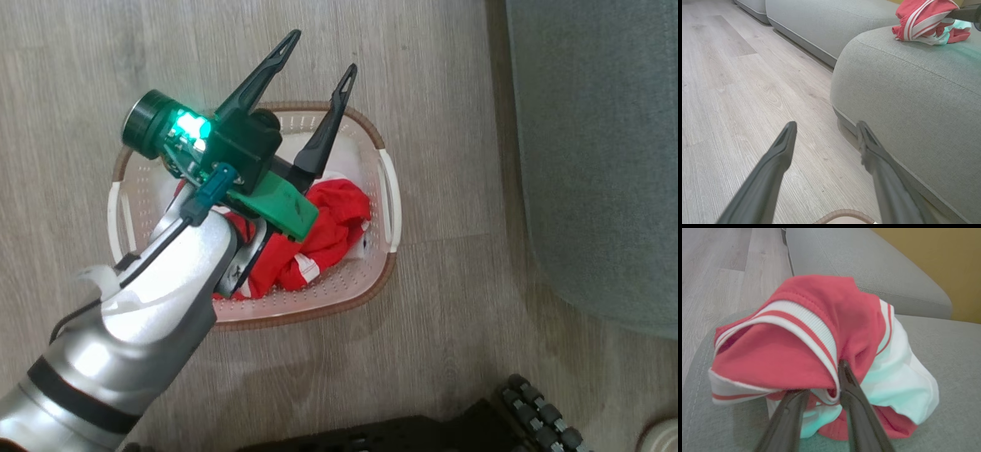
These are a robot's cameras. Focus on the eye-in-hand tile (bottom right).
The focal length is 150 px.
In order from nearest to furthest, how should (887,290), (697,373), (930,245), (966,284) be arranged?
(697,373) < (887,290) < (966,284) < (930,245)

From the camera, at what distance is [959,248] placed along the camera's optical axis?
25.93 inches

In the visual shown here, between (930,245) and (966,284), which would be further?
(930,245)

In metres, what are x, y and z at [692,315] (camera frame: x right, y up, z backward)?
(-0.560, 0.098, -0.591)

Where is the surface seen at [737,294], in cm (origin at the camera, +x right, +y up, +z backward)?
(-47.2, 22.8, -75.7)

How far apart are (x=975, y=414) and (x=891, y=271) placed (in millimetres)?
488

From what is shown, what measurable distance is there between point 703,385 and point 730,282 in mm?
839

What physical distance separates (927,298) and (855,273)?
0.283 meters

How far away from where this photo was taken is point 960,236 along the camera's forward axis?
2.155 ft

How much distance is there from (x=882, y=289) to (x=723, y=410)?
46.1 cm

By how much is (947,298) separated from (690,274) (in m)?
1.205

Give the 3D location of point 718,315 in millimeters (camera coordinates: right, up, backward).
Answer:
(-481, 104, -634)

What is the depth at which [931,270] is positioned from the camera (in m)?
0.757

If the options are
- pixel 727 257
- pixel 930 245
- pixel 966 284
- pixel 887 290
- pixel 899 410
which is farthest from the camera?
pixel 727 257

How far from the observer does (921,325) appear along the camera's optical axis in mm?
368

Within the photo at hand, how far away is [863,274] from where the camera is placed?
47.1 cm

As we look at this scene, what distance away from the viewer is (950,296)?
0.676m

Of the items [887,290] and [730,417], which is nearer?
[730,417]

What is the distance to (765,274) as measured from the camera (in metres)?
0.950

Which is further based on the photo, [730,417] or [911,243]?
[911,243]

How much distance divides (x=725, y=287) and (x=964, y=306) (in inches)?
42.59

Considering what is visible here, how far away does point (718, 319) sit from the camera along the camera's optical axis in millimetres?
616

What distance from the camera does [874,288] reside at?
17.70 inches
